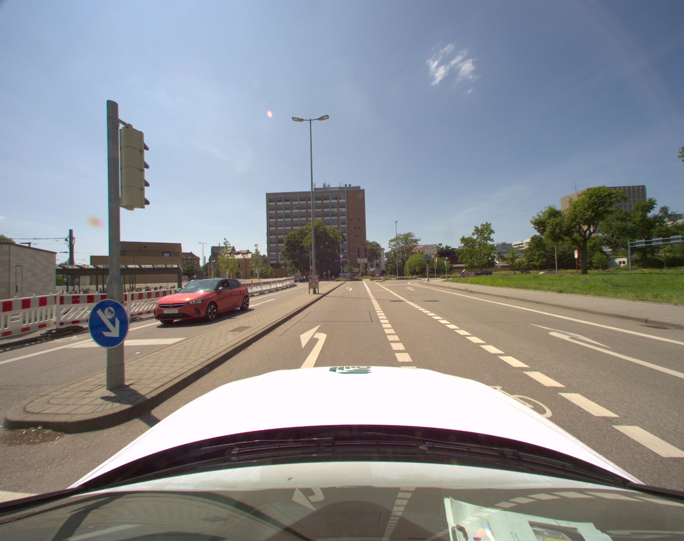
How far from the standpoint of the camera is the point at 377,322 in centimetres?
798

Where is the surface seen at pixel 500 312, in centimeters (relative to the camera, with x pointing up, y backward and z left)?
(-163, -971, -582)

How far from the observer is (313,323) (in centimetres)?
793

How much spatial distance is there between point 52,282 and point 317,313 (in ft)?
41.0

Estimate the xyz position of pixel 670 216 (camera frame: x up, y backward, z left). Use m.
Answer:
(13.16, -64.67, -81.91)

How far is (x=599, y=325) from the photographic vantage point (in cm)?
731

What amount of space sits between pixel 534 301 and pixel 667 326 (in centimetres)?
551

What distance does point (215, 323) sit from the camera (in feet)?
26.7

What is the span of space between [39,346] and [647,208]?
352 feet

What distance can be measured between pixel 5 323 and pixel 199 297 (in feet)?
23.2

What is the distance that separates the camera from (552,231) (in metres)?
33.3

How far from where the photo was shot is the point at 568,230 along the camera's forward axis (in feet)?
108

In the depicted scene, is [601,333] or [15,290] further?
[15,290]

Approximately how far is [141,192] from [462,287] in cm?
2418

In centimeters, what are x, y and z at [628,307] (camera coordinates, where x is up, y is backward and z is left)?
(-141, -940, -1037)

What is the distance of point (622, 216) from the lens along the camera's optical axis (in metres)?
69.0

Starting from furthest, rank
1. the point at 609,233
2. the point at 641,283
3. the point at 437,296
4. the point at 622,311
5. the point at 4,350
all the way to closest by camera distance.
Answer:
1. the point at 609,233
2. the point at 641,283
3. the point at 437,296
4. the point at 622,311
5. the point at 4,350

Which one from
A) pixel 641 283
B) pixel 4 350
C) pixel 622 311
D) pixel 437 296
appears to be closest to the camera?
pixel 4 350

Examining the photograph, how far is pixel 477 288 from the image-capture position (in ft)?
68.0

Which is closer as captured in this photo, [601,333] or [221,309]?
[601,333]

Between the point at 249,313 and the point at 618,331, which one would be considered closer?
the point at 618,331

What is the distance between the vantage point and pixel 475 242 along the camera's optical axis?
76.1m

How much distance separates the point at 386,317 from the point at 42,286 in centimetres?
1449
